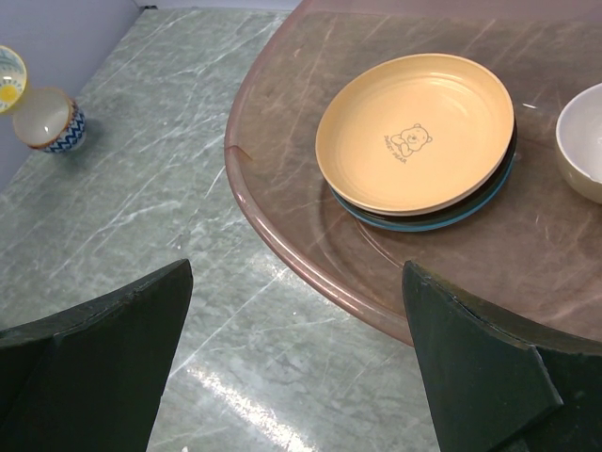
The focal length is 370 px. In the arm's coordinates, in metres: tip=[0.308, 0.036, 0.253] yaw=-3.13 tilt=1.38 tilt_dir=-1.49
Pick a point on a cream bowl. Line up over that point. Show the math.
Cream bowl: at (582, 141)
Spot straight below the gripper: (395, 357)
Error right in the picture ≈ 0.191 m
Error up in the picture ≈ 0.162 m
Picture right, in the arm's axes = (cos(yaw), sin(yaw)) = (cos(-3.13), sin(-3.13)) = (-1.000, -0.012)
Picture up, in the arm's axes = (-sin(yaw), cos(yaw)) = (0.012, -1.000)
Move = error right * picture right + error up * picture up = 0.191 * (-1.000, -0.012) + 0.162 * (0.012, -1.000) = (-0.189, -0.164) m
Target = tip + move = (0.308, 0.036) + (-0.189, -0.164) = (0.119, -0.128) m
Length of the move = sqrt((-0.189)^2 + (-0.164)^2) = 0.250 m
Lined up to begin with (within 0.02 m)? 0.250 >= 0.02, so no
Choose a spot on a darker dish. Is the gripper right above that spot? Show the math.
Darker dish: at (415, 226)
Spot straight below the gripper: (395, 357)
Error right in the picture ≈ 0.037 m
Error up in the picture ≈ 0.119 m
Picture right, in the arm's axes = (cos(yaw), sin(yaw)) = (cos(-3.13), sin(-3.13)) = (-1.000, -0.012)
Picture up, in the arm's axes = (-sin(yaw), cos(yaw)) = (0.012, -1.000)
Move = error right * picture right + error up * picture up = 0.037 * (-1.000, -0.012) + 0.119 * (0.012, -1.000) = (-0.036, -0.119) m
Target = tip + move = (0.308, 0.036) + (-0.036, -0.119) = (0.272, -0.083) m
Length of the move = sqrt((-0.036)^2 + (-0.119)^2) = 0.124 m
Lined up (within 0.02 m)? 0.124 >= 0.02, so no
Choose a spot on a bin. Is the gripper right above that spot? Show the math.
Bin: at (273, 226)
Spot straight below the gripper: (395, 357)
Error right in the picture ≈ -0.053 m
Error up in the picture ≈ 0.071 m
Picture right, in the arm's axes = (cos(yaw), sin(yaw)) = (cos(-3.13), sin(-3.13)) = (-1.000, -0.012)
Picture up, in the arm's axes = (-sin(yaw), cos(yaw)) = (0.012, -1.000)
Move = error right * picture right + error up * picture up = -0.053 * (-1.000, -0.012) + 0.071 * (0.012, -1.000) = (0.054, -0.070) m
Target = tip + move = (0.308, 0.036) + (0.054, -0.070) = (0.362, -0.034) m
Length of the move = sqrt(0.054^2 + (-0.070)^2) = 0.088 m
Lined up (within 0.02 m)? 0.088 >= 0.02, so no
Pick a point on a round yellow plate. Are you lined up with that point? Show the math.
Round yellow plate: at (415, 133)
Spot straight below the gripper: (395, 357)
Error right in the picture ≈ 0.054 m
Error up in the picture ≈ 0.223 m
Picture right, in the arm's axes = (cos(yaw), sin(yaw)) = (cos(-3.13), sin(-3.13)) = (-1.000, -0.012)
Picture up, in the arm's axes = (-sin(yaw), cos(yaw)) = (0.012, -1.000)
Move = error right * picture right + error up * picture up = 0.054 * (-1.000, -0.012) + 0.223 * (0.012, -1.000) = (-0.051, -0.224) m
Target = tip + move = (0.308, 0.036) + (-0.051, -0.224) = (0.257, -0.188) m
Length of the move = sqrt((-0.051)^2 + (-0.224)^2) = 0.230 m
Lined up (within 0.02 m)? 0.230 >= 0.02, so no
